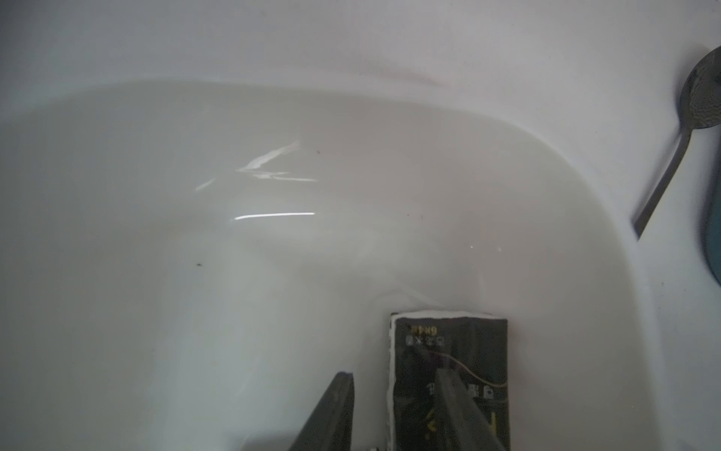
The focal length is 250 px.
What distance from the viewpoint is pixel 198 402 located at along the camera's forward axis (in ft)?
0.34

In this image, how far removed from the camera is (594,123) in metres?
0.16

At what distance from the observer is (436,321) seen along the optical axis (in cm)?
10.8

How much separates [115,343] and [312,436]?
9.5cm

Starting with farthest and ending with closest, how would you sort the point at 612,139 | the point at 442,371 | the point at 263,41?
the point at 612,139 → the point at 263,41 → the point at 442,371

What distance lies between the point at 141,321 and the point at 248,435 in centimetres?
6.2

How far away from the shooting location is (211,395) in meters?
0.10

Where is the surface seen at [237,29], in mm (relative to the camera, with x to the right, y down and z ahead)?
(-73, -104, 138)

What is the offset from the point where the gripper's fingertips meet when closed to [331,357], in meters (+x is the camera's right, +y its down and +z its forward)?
(-0.023, 0.002, 0.019)

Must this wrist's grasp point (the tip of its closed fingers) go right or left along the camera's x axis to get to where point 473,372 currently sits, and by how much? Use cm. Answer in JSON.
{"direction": "right", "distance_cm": 3.7}

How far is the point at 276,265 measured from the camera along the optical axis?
0.11 metres

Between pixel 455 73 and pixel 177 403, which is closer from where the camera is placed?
pixel 177 403

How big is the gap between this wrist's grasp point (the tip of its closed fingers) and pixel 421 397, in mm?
21

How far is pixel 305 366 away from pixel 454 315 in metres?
0.07

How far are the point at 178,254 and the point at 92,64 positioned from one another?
100 millimetres

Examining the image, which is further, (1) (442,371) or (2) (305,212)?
(2) (305,212)

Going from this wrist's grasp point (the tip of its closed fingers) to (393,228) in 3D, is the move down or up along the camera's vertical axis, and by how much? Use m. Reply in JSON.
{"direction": "up", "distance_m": 0.053}

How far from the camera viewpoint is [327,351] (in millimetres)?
114

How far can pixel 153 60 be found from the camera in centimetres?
12.7

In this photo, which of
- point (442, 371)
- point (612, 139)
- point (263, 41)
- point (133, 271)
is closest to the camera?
point (442, 371)

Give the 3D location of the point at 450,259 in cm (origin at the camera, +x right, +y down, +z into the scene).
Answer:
(4.0, 1.3, 12.6)

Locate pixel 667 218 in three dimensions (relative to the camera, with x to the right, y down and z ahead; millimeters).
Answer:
(186, -8, 158)

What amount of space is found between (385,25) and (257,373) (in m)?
0.19

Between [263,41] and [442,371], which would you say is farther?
[263,41]

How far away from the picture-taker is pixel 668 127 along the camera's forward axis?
0.17m

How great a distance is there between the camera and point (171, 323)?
4.10 inches

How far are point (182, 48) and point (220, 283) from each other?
0.383ft
